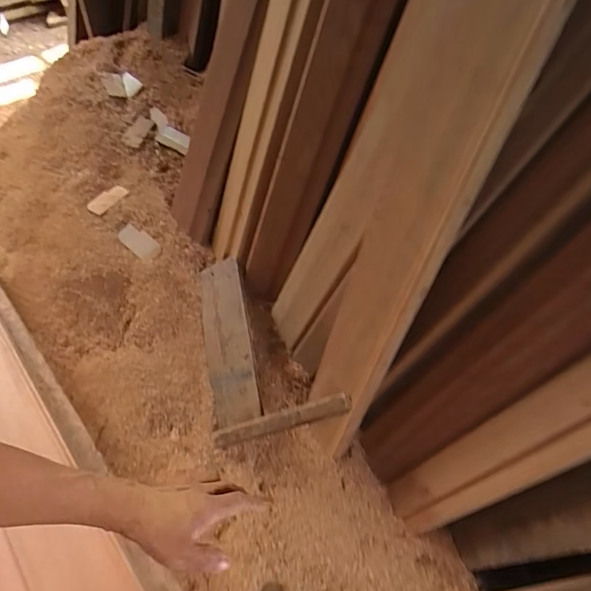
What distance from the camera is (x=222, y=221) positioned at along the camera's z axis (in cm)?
106.0

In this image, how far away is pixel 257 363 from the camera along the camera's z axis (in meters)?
0.99

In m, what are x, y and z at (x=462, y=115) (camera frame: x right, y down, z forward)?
(0.184, -0.199, 0.498)

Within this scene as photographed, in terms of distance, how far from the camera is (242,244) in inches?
40.78

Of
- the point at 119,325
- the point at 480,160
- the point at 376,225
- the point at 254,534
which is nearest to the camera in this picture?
the point at 480,160

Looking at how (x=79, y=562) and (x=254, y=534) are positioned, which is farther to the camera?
(x=254, y=534)

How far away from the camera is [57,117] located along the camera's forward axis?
114.0cm

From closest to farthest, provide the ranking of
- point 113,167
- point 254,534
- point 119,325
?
point 254,534 < point 119,325 < point 113,167

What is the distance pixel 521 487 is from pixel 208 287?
2.324 ft

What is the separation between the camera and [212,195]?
1072mm

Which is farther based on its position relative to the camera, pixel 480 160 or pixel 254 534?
pixel 254 534

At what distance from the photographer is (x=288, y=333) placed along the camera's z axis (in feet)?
3.26

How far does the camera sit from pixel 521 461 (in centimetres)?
65.0

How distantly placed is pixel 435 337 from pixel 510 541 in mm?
348

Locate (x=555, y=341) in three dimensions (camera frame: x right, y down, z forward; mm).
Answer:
(329, 58, 572)

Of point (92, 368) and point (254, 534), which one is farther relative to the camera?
point (92, 368)

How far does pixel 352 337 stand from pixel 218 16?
3.281ft

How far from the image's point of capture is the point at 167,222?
1.07 meters

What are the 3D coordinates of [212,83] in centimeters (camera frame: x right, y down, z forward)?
(-24.1, -61.4, 130.7)

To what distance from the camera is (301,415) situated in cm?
81.2

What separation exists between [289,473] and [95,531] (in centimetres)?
43.2

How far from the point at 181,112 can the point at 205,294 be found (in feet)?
1.74

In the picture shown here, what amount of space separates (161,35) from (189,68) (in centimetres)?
13.0
